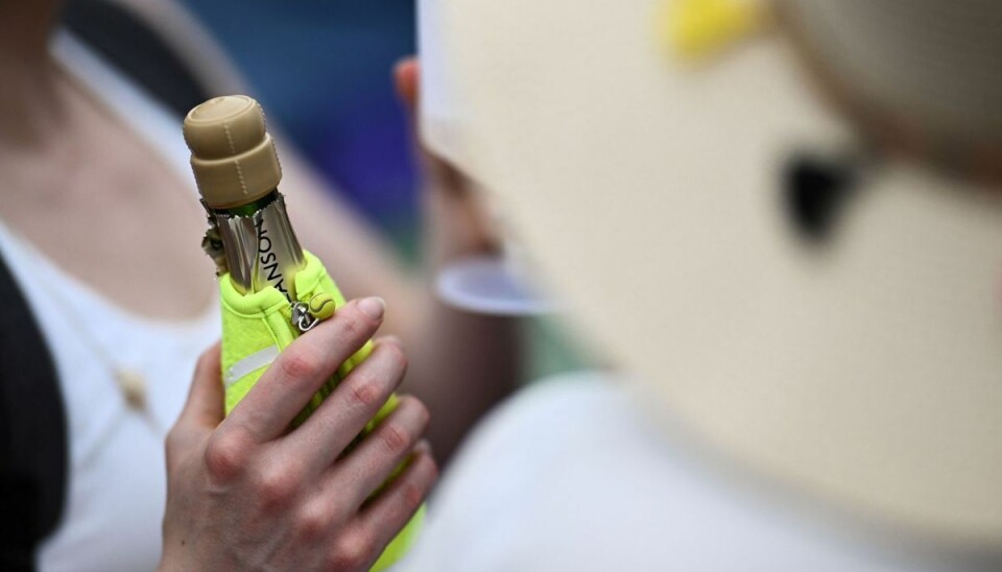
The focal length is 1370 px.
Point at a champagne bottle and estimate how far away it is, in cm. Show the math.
Pixel: (243, 195)
Endpoints: (216, 97), (291, 302)
Span in pixels = sqrt((291 - 216)^2 + (302 - 97)^2) = 218 px
Physical span ≈ 9.3 cm
Distance = focal length * physical span / span in pixels = 1370 * 9.3 / 218 = 58.4 cm
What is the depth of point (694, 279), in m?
0.58
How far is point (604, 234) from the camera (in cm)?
58.4
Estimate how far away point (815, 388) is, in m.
0.59
